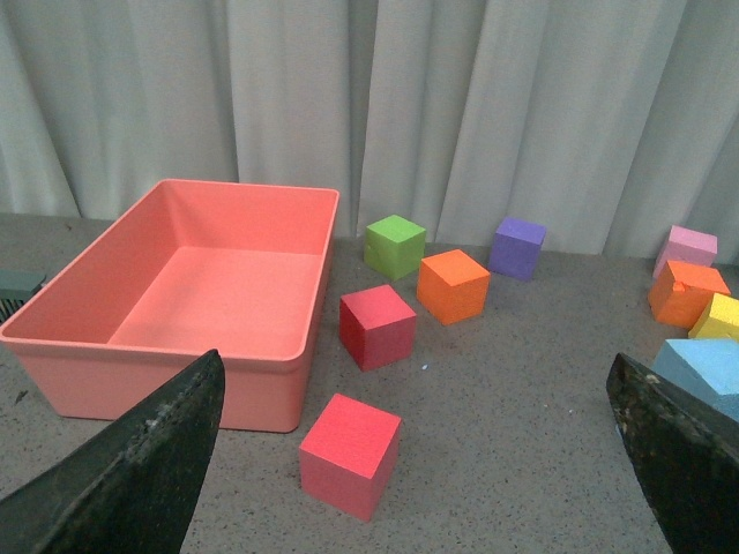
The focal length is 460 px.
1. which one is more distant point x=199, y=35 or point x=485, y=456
My answer is point x=199, y=35.
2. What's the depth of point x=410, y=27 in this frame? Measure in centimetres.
Around 56.8 centimeters.
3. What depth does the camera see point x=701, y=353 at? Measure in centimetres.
Depth: 36.6 centimeters.
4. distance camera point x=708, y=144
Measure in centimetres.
It's about 61.5 centimeters away.
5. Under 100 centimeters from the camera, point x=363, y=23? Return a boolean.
true
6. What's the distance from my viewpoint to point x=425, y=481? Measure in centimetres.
Close to 38.4 centimeters.
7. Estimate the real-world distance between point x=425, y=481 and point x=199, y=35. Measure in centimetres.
The distance is about 60.5 centimeters.
